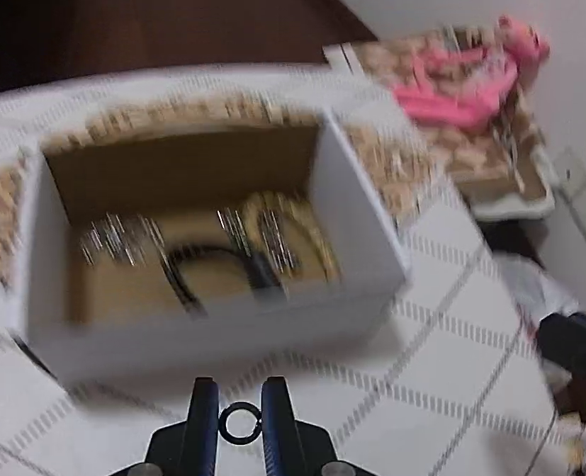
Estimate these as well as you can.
Would you say the spot at (470, 464) sits under 100 mm away from the camera? Yes or no?
no
Determine whether the spot at (239, 41) is positioned farther from the camera than the spot at (303, 468). Yes or no?
yes
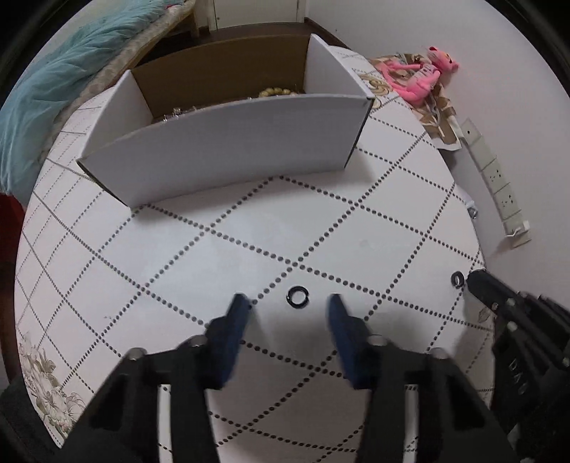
Would you say the spot at (185, 105) sits under 430 mm away from the camera? Yes or no?
yes
Determine whether the spot at (185, 266) is positioned farther from the camera than the spot at (223, 321). Yes or no?
yes
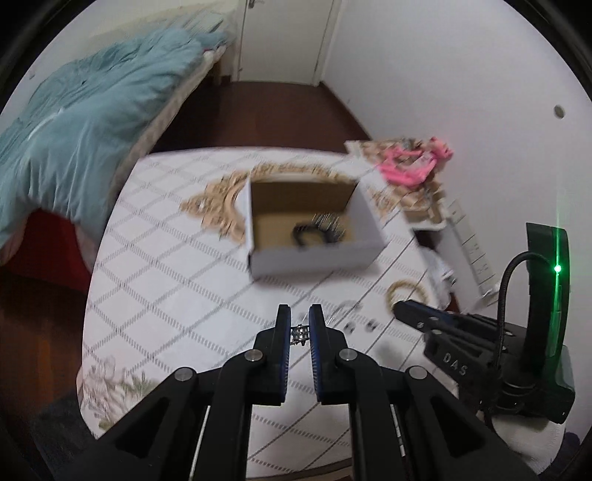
Would you say the spot at (468, 344) sits under 50 mm away from the camera? Yes or no?
no
Determine whether the spot at (394, 152) is positioned farther from the camera than the spot at (164, 316). Yes or no?
yes
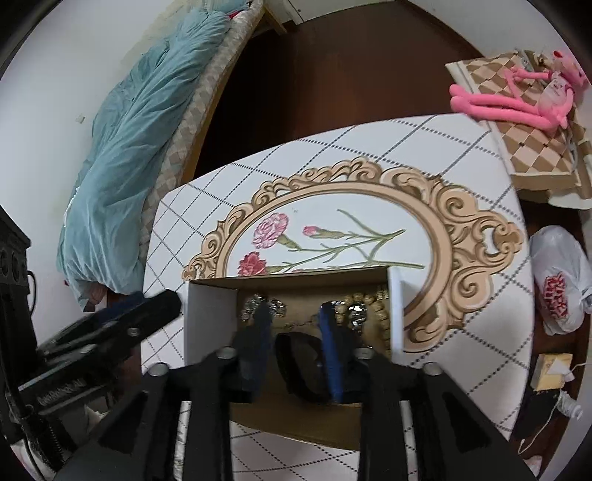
Would you say the spot at (357, 98) sits under 2000 mm away from the camera? Yes or no?
yes
Determine whether the spot at (140, 194) is positioned farther from the camera than the spot at (468, 388). Yes or no?
yes
